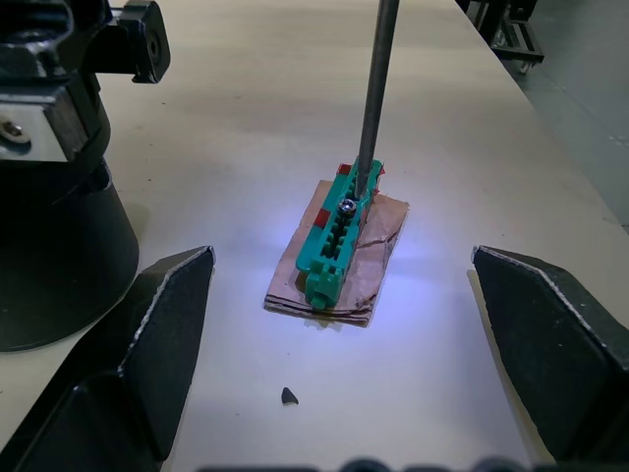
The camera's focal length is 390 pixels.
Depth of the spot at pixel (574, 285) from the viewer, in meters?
~0.072 m
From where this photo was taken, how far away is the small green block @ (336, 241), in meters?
~0.104 m
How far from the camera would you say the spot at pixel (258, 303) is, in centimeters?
~10.6 cm
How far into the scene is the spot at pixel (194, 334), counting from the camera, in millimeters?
~91 mm
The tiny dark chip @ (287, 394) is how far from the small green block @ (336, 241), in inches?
~1.6 in
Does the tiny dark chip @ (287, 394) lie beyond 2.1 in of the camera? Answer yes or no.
yes
